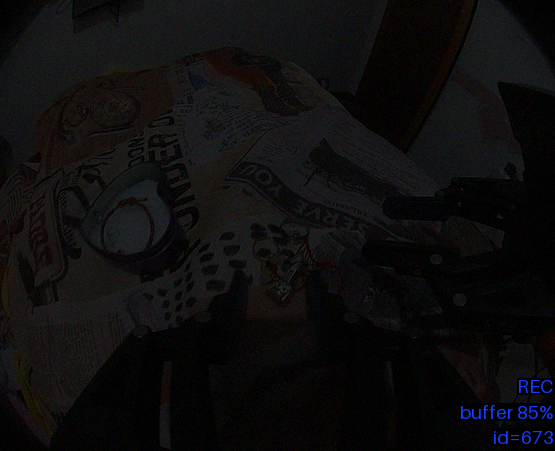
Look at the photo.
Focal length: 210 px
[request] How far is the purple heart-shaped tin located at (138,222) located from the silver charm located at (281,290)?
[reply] 5.1 inches
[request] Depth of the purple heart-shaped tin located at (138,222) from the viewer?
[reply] That's 6.0 inches.
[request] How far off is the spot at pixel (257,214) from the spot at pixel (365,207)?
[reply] 4.0 inches
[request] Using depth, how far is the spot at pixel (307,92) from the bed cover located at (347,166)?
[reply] Roughly 14.2 inches in a straight line.
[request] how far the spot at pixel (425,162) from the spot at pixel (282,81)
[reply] Straight line: 38.5 inches.
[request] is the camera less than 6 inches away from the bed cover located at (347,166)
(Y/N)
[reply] N
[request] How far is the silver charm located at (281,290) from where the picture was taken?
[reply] Roughly 4.9 inches.
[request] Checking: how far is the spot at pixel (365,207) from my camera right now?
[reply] 7.3 inches.
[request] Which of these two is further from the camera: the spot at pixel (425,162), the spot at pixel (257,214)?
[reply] That would be the spot at pixel (425,162).
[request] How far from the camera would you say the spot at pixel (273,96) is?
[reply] About 16.9 inches from the camera.
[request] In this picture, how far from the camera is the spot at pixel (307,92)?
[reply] The depth is 18.9 inches.
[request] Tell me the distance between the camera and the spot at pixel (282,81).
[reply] Depth: 19.4 inches.
